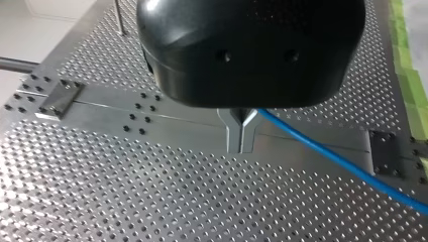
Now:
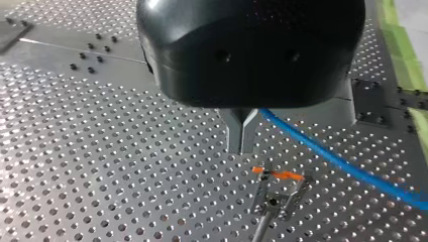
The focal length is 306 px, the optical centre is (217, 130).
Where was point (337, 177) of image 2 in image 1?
[360, 232]
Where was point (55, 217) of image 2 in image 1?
out of view
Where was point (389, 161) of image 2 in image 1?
[404, 214]
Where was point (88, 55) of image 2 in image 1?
[137, 116]
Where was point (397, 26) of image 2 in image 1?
[410, 70]
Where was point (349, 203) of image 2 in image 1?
out of view
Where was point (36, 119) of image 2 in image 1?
[103, 182]
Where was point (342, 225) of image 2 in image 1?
out of view
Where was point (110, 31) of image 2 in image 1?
[153, 89]
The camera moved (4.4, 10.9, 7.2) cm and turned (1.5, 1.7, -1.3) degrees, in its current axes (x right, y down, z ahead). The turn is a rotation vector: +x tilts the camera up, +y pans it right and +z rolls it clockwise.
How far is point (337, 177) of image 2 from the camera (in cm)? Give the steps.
In image 1: (360, 232)
Lens distortion: small
With the camera's turn undone = (360, 232) rotated by (-1.5, -1.7, 1.3) degrees = (348, 243)
Shift in y = 243 - 177 = 66 px
Pixels from centre = 243 - 130 = 113 px
Depth = (focal length · move down - pixels from centre · move ahead) / shift = (306 · 10.9 - 113 · 7.2) / 66 = (3335.4 - 813.6) / 66 = 2521.8 / 66 = 38.2 cm
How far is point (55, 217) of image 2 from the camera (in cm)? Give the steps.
In image 1: out of view, so can't triangulate
Depth by eye ≈ 33.6 cm
